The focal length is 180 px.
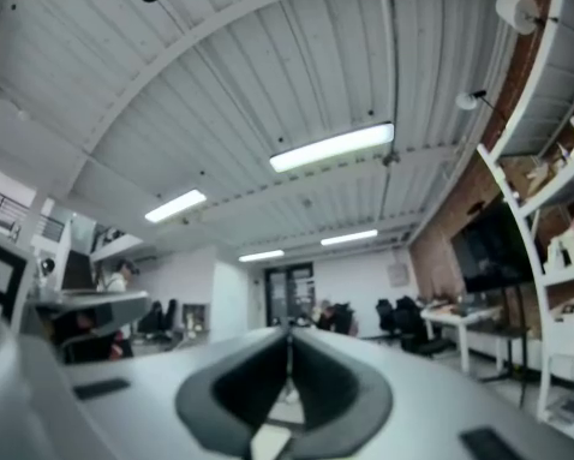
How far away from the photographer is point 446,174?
206.7 centimetres

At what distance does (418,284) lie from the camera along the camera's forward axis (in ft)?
13.598

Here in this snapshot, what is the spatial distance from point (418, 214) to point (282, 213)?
3.020 m

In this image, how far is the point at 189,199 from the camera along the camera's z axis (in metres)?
2.131

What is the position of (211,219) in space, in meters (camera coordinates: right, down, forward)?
(-1.290, -0.195, 2.982)

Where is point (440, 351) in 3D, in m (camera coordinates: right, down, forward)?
(1.775, 1.375, 1.431)

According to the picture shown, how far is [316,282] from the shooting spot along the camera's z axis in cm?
534.8

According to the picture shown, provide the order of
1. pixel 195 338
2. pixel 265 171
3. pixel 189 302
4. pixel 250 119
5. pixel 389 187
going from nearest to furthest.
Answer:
1. pixel 250 119
2. pixel 265 171
3. pixel 389 187
4. pixel 195 338
5. pixel 189 302

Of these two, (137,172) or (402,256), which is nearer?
(137,172)

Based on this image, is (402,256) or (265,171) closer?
(265,171)

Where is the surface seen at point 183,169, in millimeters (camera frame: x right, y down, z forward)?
(-1402, -827, 2213)

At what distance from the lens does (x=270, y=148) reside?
2053 mm

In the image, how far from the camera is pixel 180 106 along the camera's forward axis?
56.99 inches

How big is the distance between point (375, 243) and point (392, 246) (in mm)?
624

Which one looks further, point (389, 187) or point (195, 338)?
point (195, 338)

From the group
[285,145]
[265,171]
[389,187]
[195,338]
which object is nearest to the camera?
[285,145]

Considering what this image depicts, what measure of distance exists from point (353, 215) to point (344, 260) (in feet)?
7.001

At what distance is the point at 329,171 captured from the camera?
7.888 ft

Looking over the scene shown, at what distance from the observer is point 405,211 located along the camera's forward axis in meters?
3.580

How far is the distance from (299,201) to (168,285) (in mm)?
4351

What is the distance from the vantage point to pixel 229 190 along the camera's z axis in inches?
107.19

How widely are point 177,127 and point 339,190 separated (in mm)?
2405

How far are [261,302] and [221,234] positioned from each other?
2.894 m
